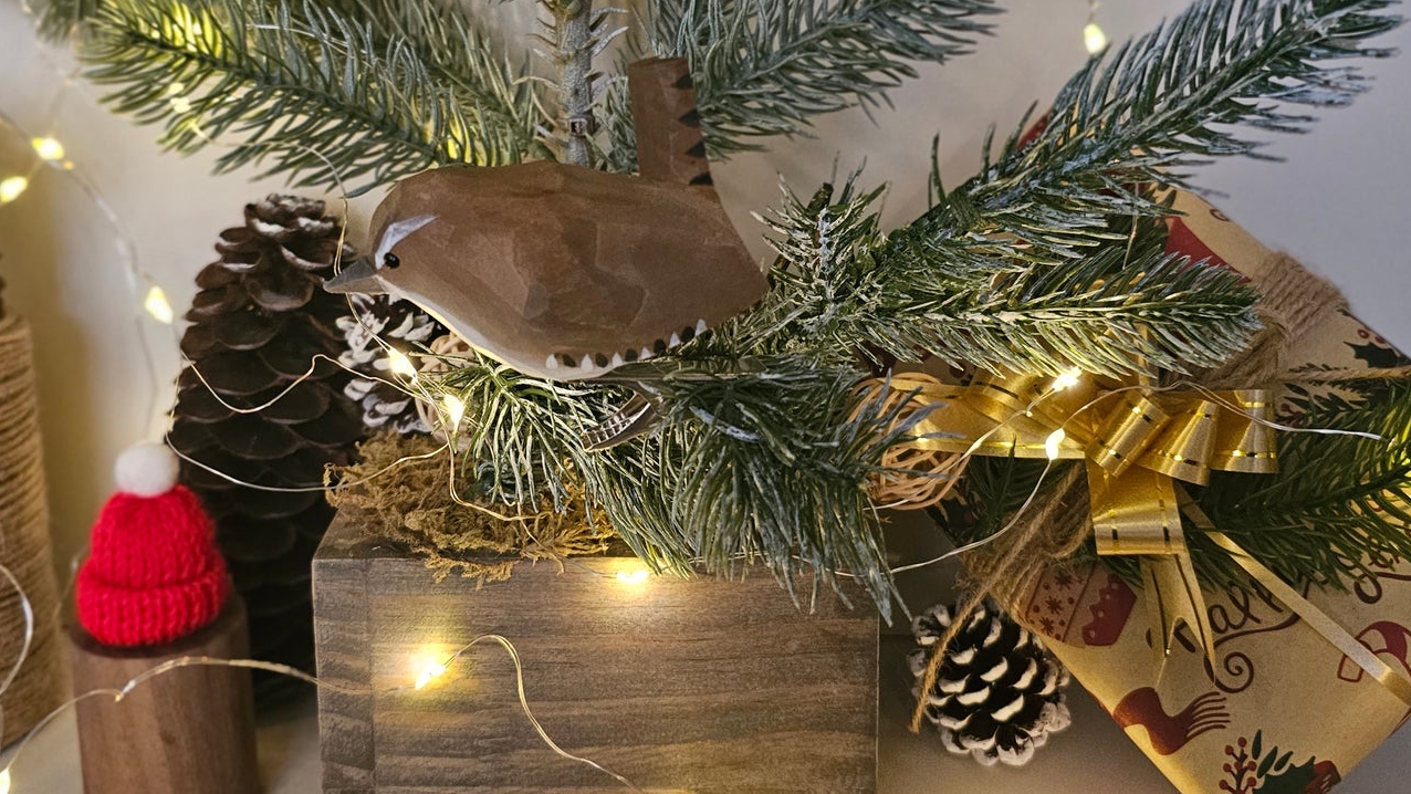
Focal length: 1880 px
the red knitted mini hat near (150, 557)–the small white-tipped pine cone near (991, 687) distance - 0.198 metres.
the wooden stand for hat near (166, 741) ↔ the pine cone near (267, 410) distance - 0.089 metres.
distance from camera to the pine cone near (267, 410) - 0.471 metres.
